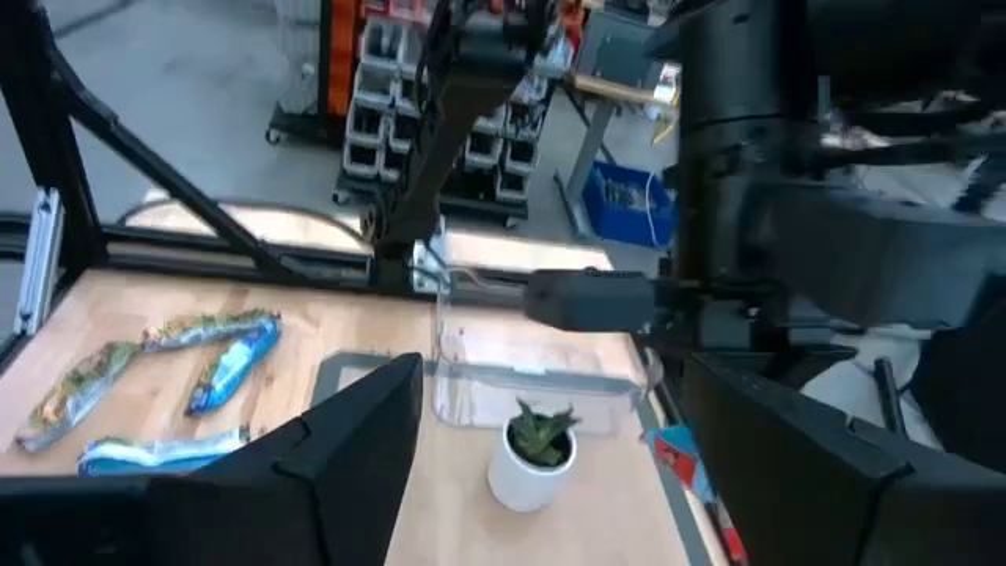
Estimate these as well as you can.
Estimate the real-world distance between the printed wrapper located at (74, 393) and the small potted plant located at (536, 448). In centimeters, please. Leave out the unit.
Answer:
43.5
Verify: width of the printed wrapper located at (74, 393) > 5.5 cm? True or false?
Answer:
False
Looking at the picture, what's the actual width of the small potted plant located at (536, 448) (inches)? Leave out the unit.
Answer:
2.8
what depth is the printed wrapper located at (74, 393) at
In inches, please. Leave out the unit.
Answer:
18.4
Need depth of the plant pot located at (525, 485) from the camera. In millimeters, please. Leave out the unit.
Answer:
482
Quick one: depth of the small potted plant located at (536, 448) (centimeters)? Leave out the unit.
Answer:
48.6
